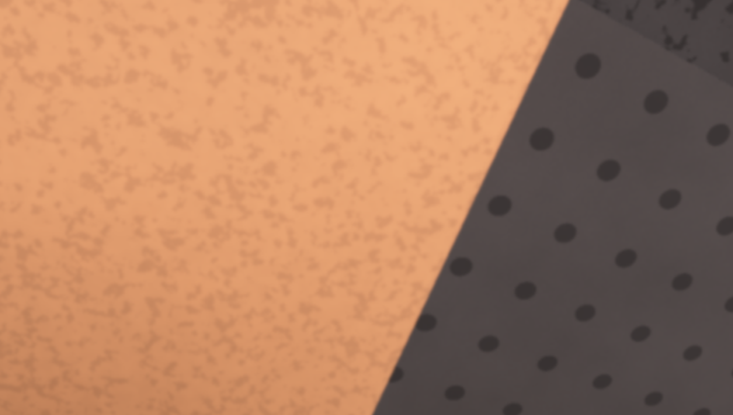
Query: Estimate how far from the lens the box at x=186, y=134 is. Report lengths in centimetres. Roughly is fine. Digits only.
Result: 5
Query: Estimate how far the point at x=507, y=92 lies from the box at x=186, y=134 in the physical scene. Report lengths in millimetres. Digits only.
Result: 25
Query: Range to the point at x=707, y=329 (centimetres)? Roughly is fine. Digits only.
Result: 19
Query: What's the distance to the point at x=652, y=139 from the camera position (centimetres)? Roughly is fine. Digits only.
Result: 16
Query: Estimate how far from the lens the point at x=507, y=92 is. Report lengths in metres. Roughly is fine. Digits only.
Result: 0.05
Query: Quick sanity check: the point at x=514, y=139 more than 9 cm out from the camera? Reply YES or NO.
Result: YES
